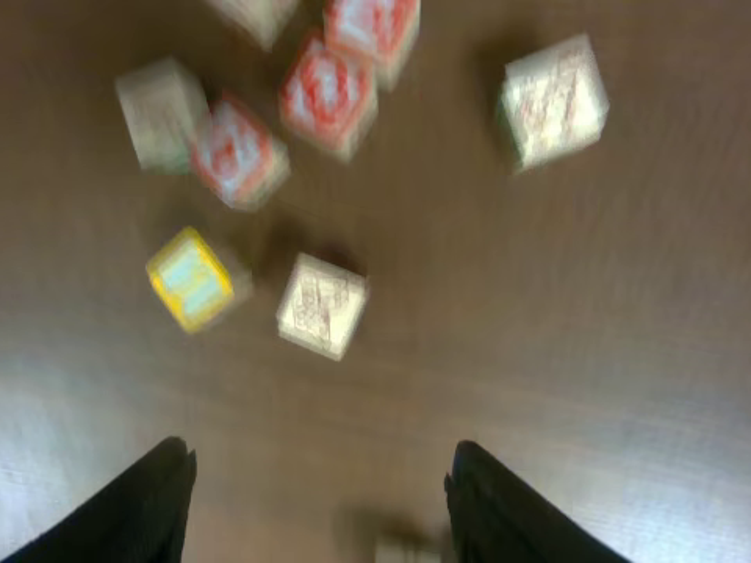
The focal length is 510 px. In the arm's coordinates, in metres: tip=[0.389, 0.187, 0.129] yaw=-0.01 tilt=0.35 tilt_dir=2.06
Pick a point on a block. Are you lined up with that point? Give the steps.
Block: pixel (324, 302)
Where the gripper would land: (373, 317)
Gap right in the image ≈ -0.018 m
Gap up in the image ≈ 0.011 m
Image right, in the arm's axes = (cos(yaw), sin(yaw)) = (cos(-0.01), sin(-0.01)) = (1.000, -0.010)
Image up, in the arm's axes = (-sin(yaw), cos(yaw)) = (0.010, 1.000)
Move = gap right × image right + gap up × image up = -0.018 × (1.000, -0.010) + 0.011 × (0.010, 1.000) = (-0.018, 0.011) m
Target = tip + move = (0.389, 0.187) + (-0.018, 0.011) = (0.371, 0.198) m
Distance to move = √((-0.018)² + 0.011²) = 0.021 m
Lined up (within 0.02 m)? 0.021 ≥ 0.02, so no
